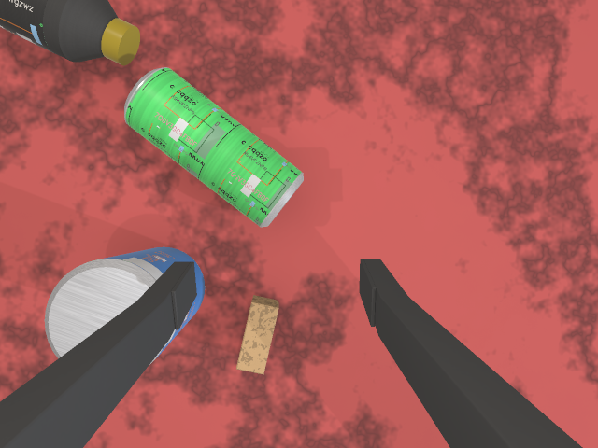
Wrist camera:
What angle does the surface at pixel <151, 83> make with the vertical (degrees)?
74

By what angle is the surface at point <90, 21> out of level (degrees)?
35

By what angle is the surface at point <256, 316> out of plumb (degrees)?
90

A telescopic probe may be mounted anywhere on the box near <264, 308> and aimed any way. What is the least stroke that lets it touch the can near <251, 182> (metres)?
0.057

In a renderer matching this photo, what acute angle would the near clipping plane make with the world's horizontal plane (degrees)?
3

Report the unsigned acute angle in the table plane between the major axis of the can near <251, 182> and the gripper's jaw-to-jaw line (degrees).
39

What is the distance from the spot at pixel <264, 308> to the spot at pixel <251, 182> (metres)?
0.095

